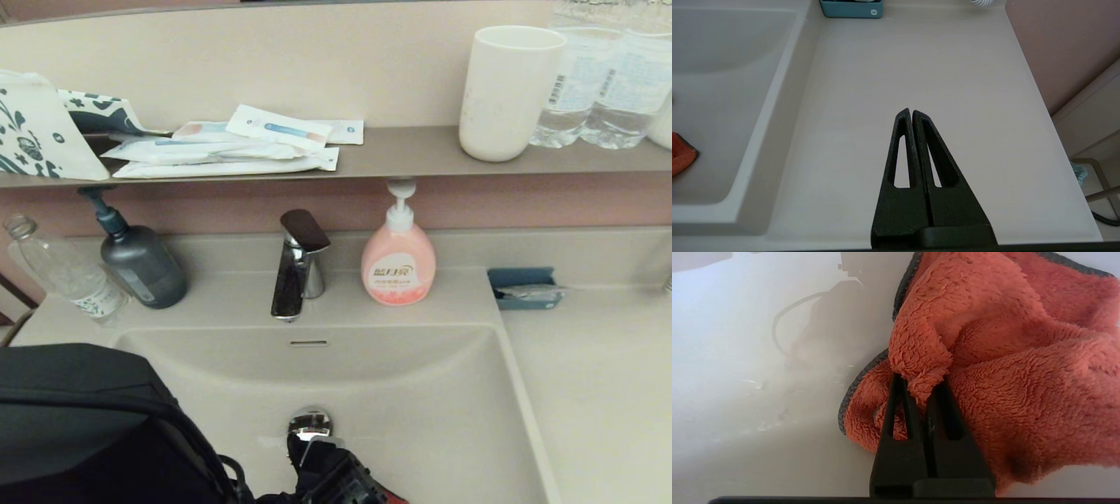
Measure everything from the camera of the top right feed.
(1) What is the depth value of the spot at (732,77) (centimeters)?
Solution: 44 cm
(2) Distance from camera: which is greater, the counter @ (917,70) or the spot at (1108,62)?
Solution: the spot at (1108,62)
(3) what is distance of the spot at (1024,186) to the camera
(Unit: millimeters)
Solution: 286 mm
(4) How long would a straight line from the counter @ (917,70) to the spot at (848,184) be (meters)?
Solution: 0.22 m
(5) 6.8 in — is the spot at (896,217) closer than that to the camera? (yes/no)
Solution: yes
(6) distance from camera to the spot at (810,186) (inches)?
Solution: 11 in
